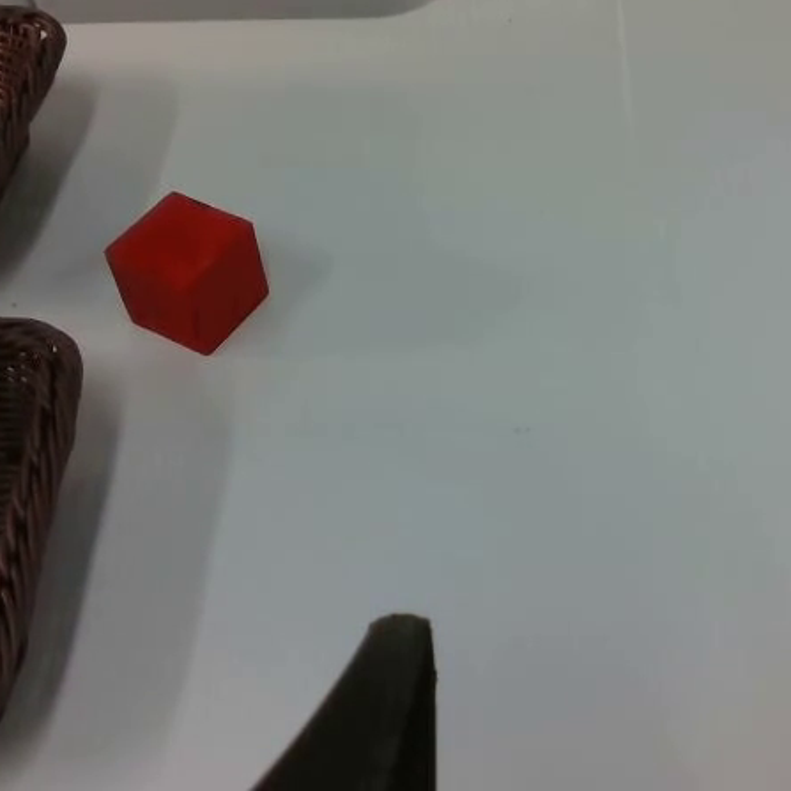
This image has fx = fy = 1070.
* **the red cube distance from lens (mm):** 495
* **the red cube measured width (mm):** 77
